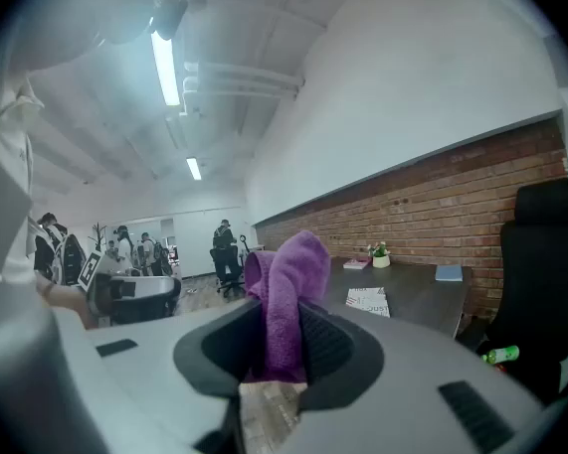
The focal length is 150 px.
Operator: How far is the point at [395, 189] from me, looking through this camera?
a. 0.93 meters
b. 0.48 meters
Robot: a. 0.93 meters
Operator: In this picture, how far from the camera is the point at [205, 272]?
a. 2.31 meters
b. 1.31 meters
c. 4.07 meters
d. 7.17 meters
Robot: c. 4.07 meters
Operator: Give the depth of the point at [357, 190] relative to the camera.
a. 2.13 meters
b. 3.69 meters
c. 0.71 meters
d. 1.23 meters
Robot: d. 1.23 meters
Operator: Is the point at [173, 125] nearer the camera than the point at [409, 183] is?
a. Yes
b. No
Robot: b. No
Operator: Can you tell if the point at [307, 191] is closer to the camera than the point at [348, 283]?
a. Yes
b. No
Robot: b. No
